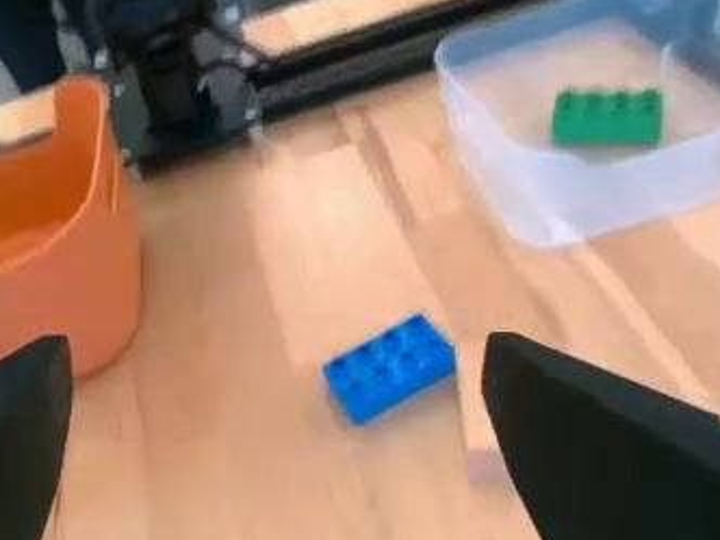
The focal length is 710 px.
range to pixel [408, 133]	21.1 inches
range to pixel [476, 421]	13.8 inches
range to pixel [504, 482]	13.7 inches
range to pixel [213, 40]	21.7 inches
